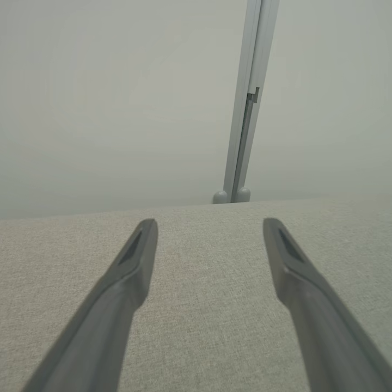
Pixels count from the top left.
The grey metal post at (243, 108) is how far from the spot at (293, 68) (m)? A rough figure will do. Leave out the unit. 0.15
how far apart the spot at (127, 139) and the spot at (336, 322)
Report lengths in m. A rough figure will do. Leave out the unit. 0.60
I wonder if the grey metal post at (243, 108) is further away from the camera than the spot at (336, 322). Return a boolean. True
